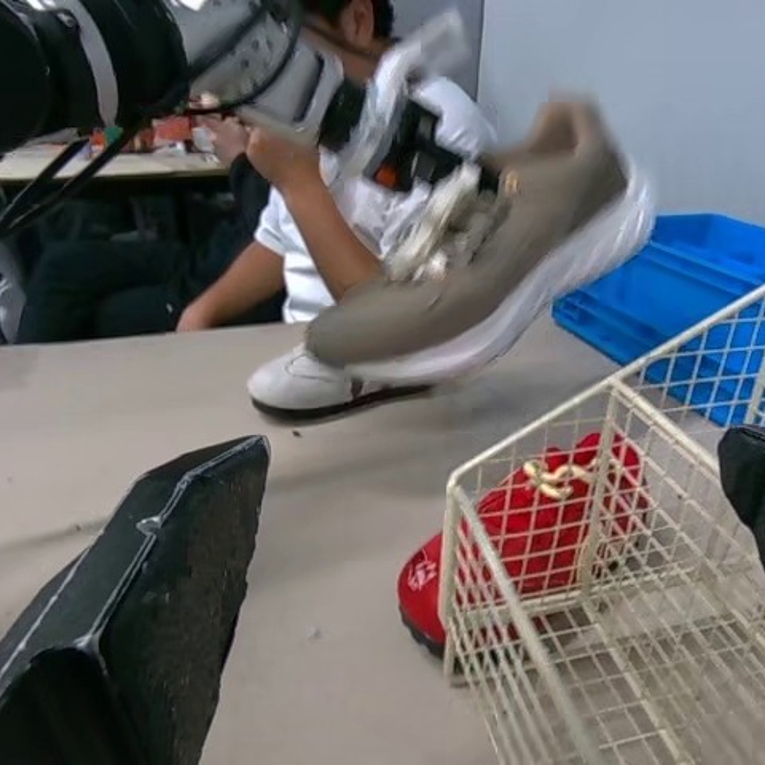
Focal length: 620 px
Would the large shoe located at x=480, y=266 need a longer hook than the white shoe located at x=295, y=386 to pull it in to the camera?
no

To bring the large shoe located at x=480, y=266 horizontally closer to the white shoe located at x=295, y=386, is moving it leftward in the image the wrong way?
no

Moving straight at a fixed speed, which of the red shoe located at x=529, y=498 or the white shoe located at x=295, y=386 would take the camera fewer seconds to touch?
the red shoe

In the camera image, which way should you not move to go from the white shoe located at x=295, y=386 toward the large shoe located at x=480, y=266, left or right?
left

Treated as a south-up map, would the large shoe located at x=480, y=266 lie to the south of the red shoe located at x=529, y=498?
yes

